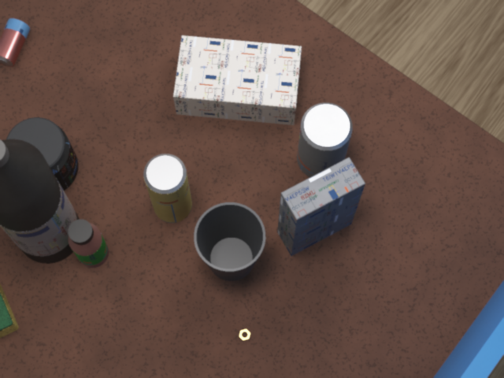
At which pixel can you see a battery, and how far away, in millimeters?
[12, 41], 1372 millimeters

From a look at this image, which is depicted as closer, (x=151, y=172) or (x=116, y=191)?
(x=151, y=172)

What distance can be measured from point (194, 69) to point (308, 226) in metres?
0.28

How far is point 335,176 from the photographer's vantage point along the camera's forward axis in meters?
1.16

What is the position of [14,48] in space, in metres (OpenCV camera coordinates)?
(-0.336, -0.199, 1.373)

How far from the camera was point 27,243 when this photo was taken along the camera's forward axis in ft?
3.96

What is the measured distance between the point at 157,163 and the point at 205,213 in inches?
3.41

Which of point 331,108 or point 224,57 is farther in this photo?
point 224,57

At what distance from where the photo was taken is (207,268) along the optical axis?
4.262 ft

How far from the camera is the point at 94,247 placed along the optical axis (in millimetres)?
1228

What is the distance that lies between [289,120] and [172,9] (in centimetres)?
25.0

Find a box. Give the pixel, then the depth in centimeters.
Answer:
[319,206], 114.7 centimeters

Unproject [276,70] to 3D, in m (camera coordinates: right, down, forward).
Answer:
(0.033, -0.162, 1.324)

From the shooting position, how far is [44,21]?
4.649 ft

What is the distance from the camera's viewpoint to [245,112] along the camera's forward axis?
1338 millimetres

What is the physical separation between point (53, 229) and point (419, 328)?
48.9cm

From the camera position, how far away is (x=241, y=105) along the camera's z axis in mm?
1316

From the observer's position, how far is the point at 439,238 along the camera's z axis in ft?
4.31

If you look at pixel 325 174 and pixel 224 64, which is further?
pixel 224 64
